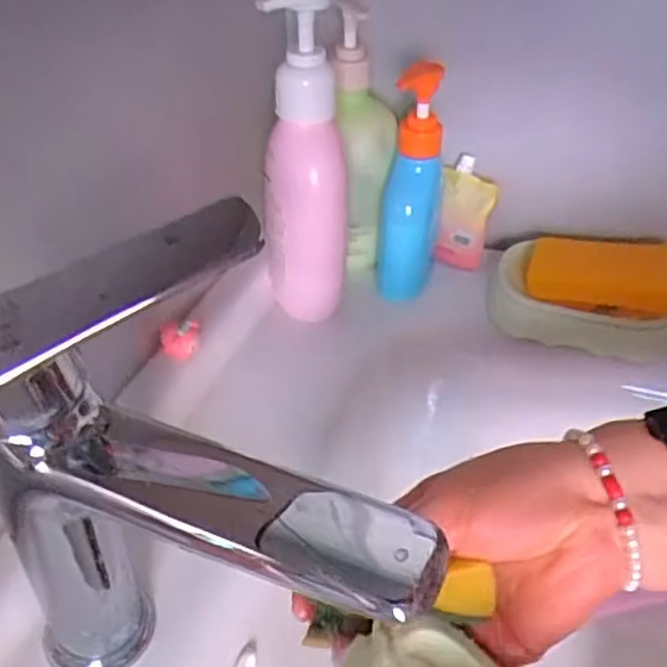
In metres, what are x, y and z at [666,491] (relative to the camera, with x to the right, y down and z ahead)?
(0.133, 0.063, 0.282)

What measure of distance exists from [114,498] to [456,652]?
153mm

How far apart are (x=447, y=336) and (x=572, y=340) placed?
92 mm

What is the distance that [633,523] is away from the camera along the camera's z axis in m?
0.276

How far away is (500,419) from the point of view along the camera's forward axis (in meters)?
0.529

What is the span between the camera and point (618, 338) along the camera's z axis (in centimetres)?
49.9

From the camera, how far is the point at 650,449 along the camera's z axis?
29.0 cm

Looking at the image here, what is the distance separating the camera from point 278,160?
0.460m

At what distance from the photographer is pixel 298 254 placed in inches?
18.85

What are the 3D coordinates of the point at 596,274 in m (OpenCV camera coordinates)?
(0.193, -0.043, 0.518)

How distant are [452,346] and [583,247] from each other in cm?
12.5

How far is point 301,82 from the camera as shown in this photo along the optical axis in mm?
431

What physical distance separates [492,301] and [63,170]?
37.7 centimetres

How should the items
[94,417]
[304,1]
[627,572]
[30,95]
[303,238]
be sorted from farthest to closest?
[30,95]
[303,238]
[304,1]
[627,572]
[94,417]

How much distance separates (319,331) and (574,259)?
201mm

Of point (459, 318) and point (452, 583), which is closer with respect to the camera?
point (452, 583)

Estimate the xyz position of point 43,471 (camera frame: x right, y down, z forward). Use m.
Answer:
(-0.095, 0.045, 0.225)

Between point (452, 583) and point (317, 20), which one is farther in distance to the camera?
point (317, 20)

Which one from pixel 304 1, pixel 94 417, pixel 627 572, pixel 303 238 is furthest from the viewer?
pixel 303 238

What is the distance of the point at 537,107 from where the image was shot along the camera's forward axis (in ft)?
1.763

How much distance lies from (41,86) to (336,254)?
0.270 metres

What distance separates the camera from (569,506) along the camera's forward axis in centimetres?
28.0

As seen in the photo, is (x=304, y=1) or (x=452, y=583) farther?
(x=304, y=1)
